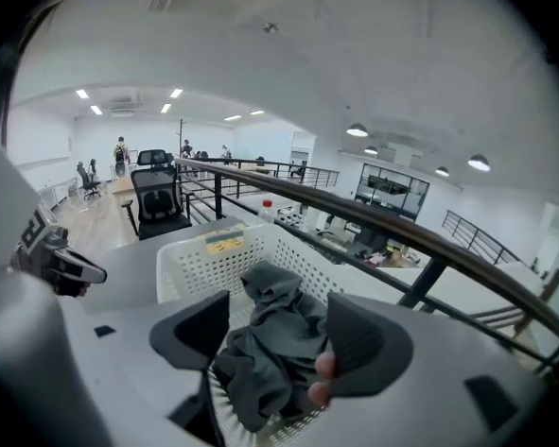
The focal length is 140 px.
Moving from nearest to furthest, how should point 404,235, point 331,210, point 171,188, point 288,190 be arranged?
1. point 404,235
2. point 331,210
3. point 288,190
4. point 171,188

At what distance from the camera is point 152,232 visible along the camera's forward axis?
3.373ft

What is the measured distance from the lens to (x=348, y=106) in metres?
3.125

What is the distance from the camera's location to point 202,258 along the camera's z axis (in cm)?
26.0

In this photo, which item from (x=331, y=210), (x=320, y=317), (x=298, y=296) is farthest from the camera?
(x=331, y=210)

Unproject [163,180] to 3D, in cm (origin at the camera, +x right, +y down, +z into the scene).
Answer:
(-136.0, -49.9, 135.5)

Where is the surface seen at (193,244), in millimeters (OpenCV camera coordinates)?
(-160, 39, 241)

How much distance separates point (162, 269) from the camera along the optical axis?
0.181 m

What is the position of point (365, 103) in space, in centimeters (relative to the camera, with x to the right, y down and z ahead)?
(229.1, -316.8, 277.6)

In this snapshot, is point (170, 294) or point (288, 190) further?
point (288, 190)

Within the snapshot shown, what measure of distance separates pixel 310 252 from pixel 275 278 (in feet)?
0.292

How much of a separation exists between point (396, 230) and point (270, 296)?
44.9 cm

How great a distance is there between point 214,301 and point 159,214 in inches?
71.93

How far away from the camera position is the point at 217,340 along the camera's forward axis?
0.065m

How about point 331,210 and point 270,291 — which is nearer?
point 270,291

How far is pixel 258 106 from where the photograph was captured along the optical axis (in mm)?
2426

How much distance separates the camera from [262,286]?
0.892 ft

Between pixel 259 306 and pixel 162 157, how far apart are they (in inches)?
74.09

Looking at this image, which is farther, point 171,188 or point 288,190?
point 171,188

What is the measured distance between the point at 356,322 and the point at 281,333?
0.588 ft

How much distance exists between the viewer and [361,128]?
275.2 cm

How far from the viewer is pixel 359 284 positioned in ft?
0.670

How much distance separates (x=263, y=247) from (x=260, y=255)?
0.077 feet
